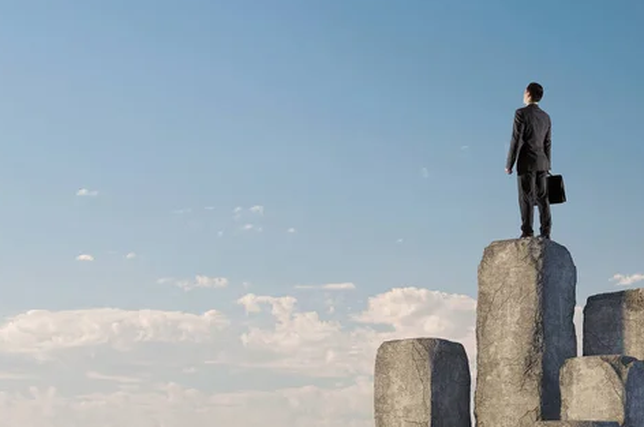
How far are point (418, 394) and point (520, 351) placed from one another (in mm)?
1112

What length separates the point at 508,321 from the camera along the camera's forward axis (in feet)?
40.6

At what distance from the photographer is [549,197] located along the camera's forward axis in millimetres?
13217

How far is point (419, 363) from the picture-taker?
12.5 meters

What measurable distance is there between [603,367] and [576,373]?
0.91ft

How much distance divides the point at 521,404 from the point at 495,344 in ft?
2.15

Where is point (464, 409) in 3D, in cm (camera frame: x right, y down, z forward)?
(144, 199, 1263)

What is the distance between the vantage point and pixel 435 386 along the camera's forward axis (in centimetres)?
1242

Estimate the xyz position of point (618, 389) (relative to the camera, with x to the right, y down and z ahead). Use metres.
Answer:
(2.72, 1.61, 11.45)

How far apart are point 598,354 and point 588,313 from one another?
0.44 m

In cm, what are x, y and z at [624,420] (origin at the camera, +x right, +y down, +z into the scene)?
(276, 190, 1143)

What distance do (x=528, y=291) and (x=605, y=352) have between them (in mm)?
1179

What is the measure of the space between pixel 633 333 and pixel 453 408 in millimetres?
1973

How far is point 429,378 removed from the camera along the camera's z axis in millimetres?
12397

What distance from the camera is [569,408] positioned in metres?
11.7

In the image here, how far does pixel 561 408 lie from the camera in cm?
1186

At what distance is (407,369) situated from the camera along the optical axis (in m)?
12.6

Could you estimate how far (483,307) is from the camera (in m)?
12.6
